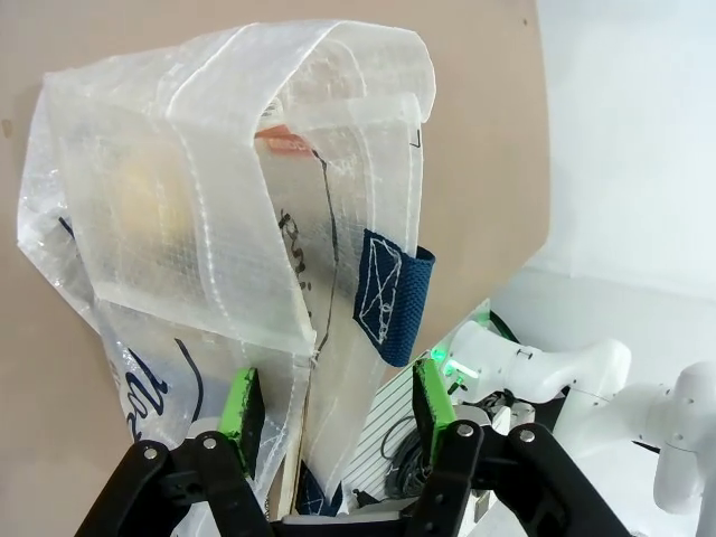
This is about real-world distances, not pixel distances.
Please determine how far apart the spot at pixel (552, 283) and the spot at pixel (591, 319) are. 183 millimetres
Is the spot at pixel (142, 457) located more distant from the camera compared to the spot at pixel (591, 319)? Nope
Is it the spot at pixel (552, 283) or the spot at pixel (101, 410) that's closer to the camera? The spot at pixel (101, 410)
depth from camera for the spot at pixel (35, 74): 182 millimetres
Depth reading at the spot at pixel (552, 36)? 965 millimetres
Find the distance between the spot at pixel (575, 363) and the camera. 718 millimetres
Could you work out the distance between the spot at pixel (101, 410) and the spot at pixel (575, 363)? 786 millimetres
